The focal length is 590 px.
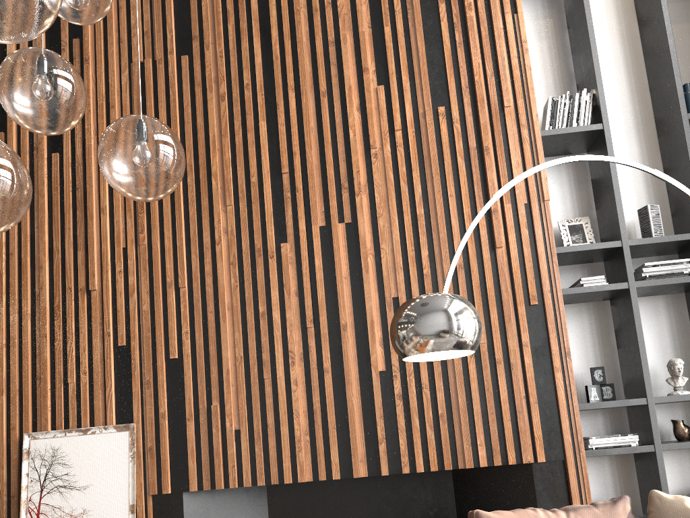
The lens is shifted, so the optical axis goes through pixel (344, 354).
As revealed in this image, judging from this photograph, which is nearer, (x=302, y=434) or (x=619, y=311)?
(x=302, y=434)

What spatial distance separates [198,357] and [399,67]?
233 centimetres

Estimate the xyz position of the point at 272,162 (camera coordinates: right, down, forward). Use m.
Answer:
(-0.48, -1.27, 3.91)

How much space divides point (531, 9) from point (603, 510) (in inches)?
149

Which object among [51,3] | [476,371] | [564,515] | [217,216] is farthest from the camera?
[217,216]

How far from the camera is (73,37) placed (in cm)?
415

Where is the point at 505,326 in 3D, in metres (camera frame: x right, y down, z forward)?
(0.99, -0.18, 3.65)

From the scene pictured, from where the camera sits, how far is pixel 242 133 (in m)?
3.95

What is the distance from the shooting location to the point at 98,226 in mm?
3923

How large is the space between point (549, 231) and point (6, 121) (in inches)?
148

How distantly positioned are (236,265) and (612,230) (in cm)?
251

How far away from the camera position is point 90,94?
4.03 meters

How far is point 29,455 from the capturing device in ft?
12.1

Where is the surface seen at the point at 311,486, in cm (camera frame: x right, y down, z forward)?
(-23, 90, 404)

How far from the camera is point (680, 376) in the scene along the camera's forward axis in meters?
3.78

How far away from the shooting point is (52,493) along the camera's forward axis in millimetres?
3638

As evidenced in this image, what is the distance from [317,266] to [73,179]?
180cm

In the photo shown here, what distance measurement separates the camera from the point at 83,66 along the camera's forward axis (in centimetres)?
406

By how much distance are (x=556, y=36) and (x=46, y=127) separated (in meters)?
4.02

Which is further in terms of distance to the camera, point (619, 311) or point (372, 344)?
point (619, 311)

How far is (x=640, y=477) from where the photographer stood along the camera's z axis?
3.88 m

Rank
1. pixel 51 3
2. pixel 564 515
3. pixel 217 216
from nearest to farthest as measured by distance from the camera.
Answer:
pixel 51 3
pixel 564 515
pixel 217 216

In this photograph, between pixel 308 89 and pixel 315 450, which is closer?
pixel 315 450
